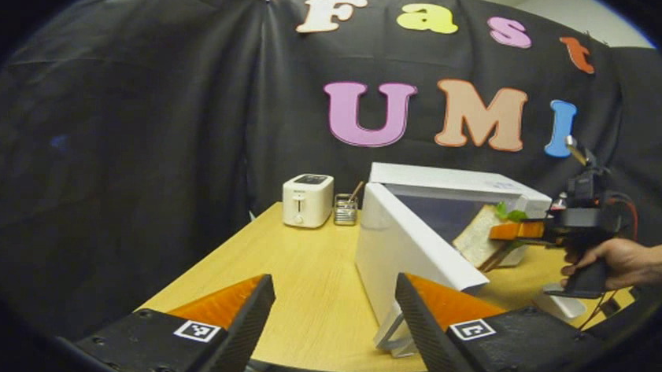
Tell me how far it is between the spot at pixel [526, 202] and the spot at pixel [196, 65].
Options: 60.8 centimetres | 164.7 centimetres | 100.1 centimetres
100.1 centimetres
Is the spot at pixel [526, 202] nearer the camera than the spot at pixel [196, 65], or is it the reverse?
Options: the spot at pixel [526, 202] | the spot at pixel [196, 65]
the spot at pixel [526, 202]
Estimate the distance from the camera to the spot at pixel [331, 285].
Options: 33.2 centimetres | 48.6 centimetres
48.6 centimetres
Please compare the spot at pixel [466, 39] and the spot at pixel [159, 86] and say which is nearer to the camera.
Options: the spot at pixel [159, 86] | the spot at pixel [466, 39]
the spot at pixel [159, 86]
